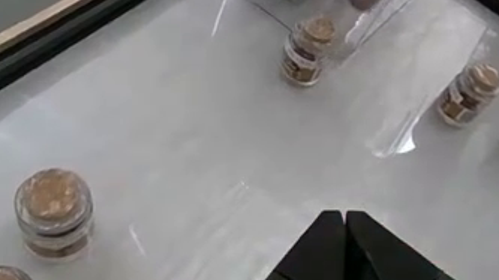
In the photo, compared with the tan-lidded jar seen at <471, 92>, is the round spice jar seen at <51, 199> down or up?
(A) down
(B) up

(A)

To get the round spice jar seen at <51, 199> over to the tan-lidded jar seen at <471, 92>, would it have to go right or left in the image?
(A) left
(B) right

(B)

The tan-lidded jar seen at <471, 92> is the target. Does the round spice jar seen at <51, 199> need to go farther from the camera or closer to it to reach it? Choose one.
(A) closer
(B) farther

(B)

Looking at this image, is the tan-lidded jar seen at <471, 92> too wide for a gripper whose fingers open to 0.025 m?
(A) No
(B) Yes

(B)

